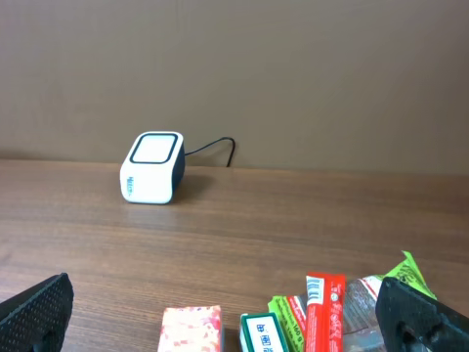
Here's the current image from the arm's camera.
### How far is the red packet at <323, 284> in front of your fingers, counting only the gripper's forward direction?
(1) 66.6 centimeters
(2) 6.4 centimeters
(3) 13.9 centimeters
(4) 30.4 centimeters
3

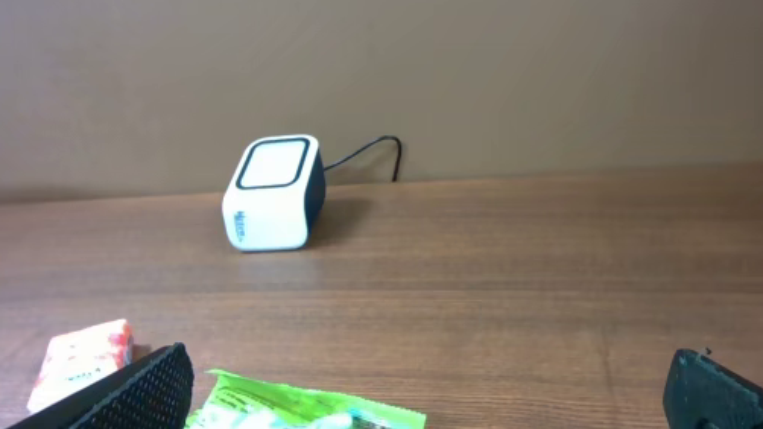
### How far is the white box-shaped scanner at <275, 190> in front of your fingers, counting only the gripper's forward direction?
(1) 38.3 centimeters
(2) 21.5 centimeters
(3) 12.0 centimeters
1

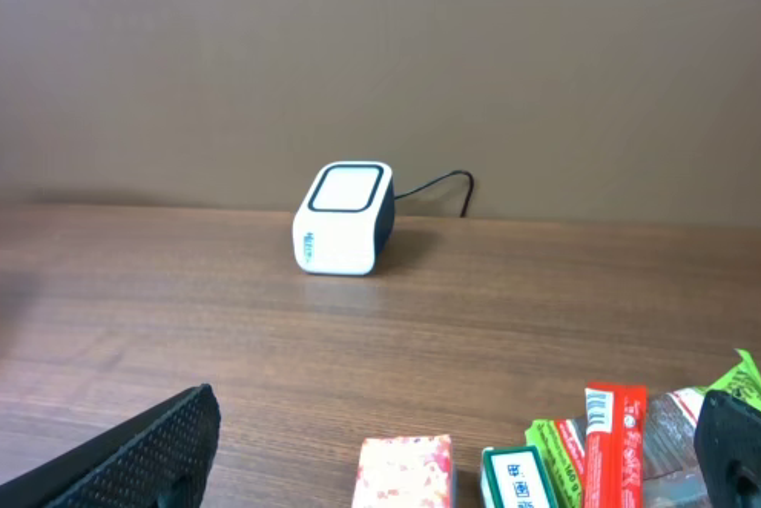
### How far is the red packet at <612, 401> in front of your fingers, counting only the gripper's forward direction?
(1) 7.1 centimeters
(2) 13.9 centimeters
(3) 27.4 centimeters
2

